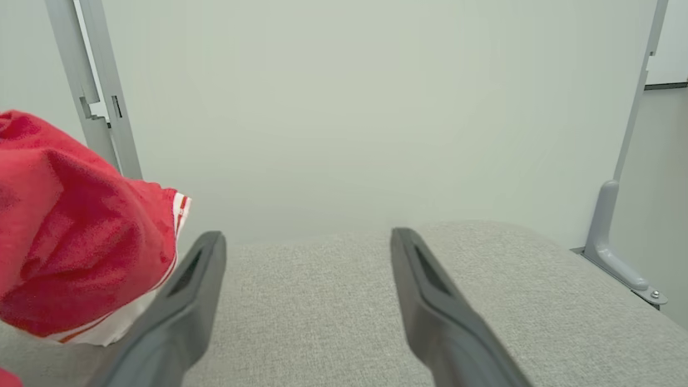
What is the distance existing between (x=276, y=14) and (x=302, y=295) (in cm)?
47.8

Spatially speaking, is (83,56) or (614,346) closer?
(614,346)

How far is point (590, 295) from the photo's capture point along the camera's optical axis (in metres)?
0.376

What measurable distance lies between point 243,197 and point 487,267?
46.8 cm

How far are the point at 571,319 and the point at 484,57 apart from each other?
1.797 ft

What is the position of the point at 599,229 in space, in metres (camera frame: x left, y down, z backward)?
(-0.564, 0.081, -0.976)

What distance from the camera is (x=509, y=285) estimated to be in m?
0.381

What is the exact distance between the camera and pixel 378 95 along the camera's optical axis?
2.429 feet

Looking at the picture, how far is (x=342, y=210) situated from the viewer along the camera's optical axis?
808mm

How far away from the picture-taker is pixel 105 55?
60.2 cm

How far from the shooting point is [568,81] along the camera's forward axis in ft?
2.712

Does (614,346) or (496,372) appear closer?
(496,372)

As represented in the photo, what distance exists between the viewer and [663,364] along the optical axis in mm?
298

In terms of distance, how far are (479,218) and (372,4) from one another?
1.563ft

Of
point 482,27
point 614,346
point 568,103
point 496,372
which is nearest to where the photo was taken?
point 496,372

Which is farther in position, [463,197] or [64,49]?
[463,197]

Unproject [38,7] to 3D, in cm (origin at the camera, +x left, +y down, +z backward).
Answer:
(45.6, -28.1, -56.4)

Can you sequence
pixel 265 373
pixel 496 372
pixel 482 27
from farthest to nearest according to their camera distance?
pixel 482 27 → pixel 265 373 → pixel 496 372

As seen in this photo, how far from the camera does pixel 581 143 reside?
89.0cm

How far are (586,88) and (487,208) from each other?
0.288 metres

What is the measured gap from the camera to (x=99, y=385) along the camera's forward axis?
6.0 cm

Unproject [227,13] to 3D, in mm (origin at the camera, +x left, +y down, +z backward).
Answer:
(180, -279, -627)

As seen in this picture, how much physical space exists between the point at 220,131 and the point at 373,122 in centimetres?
27.4
